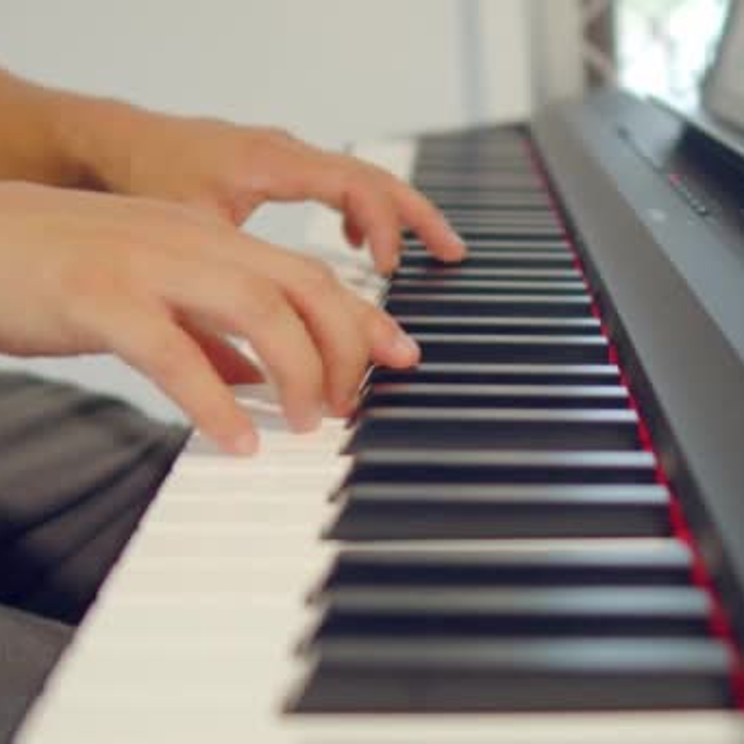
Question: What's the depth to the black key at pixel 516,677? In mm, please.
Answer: 263 mm from the camera.

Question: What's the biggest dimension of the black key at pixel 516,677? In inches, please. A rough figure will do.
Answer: About 4 in.

